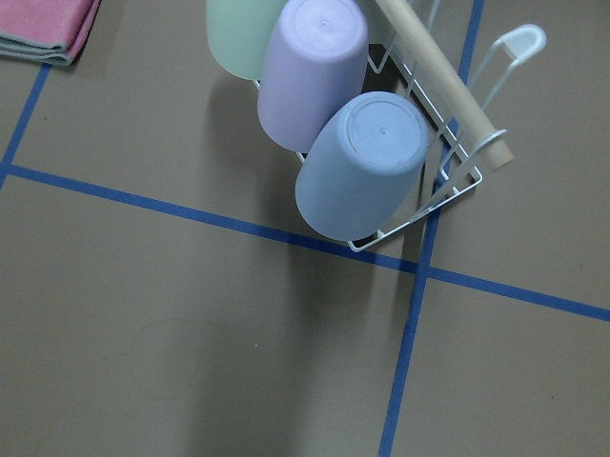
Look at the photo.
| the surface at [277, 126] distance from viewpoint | 32.5 cm |
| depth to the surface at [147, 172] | 41.0 cm |
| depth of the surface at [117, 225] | 40.1 cm |
